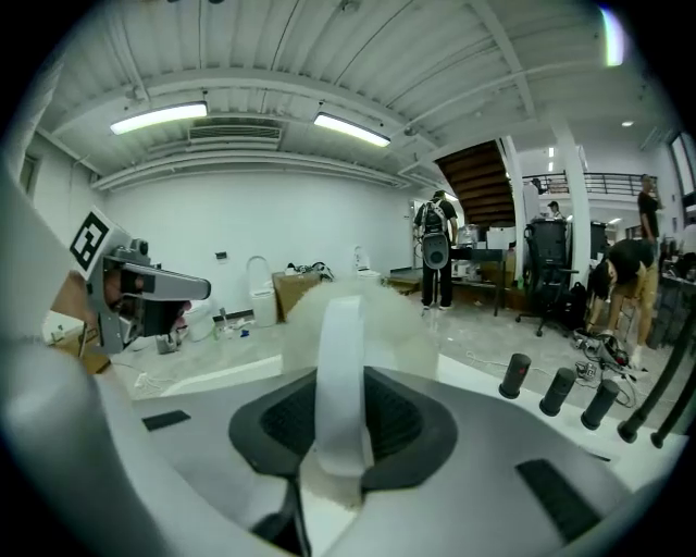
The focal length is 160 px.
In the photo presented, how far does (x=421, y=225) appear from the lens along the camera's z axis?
77.47 inches

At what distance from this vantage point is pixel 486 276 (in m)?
2.069

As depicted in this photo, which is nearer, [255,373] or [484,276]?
[255,373]

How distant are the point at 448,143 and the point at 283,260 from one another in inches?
134.02

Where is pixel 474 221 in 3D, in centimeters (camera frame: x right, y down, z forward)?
(312.3, -152.2, 335.2)

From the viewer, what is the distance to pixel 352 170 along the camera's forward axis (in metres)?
2.664

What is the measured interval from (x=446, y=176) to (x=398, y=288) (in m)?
2.570

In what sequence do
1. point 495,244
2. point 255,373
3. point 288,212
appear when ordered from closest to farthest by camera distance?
point 255,373
point 495,244
point 288,212

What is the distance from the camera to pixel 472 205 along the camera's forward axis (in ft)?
9.970

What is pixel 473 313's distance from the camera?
180.5cm

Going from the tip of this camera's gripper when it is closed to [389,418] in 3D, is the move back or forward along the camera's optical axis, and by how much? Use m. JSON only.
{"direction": "back", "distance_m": 0.033}

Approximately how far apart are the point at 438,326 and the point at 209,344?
2.613 meters

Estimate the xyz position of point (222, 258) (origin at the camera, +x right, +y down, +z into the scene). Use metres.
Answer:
(-1.884, -0.363, 2.086)

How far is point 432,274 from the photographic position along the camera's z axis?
6.914ft

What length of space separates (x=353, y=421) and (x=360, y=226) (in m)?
3.453

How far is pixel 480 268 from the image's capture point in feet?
7.176

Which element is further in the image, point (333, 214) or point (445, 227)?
point (333, 214)

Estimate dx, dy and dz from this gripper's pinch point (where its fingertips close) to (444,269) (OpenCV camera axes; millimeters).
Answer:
(1274, -231, 1891)

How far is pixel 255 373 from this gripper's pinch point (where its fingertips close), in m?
0.408

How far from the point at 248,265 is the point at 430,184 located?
14.121ft

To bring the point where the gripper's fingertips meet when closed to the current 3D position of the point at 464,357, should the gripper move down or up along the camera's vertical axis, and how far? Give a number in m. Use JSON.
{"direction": "down", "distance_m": 0.552}

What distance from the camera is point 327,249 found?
2974 millimetres

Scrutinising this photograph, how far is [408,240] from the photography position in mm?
4138

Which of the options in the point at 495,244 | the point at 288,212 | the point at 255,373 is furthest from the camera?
the point at 288,212

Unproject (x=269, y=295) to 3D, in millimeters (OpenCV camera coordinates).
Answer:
(-1016, 163, 1974)

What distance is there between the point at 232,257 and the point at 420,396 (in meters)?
2.790

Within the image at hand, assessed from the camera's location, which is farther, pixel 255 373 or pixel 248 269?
pixel 248 269
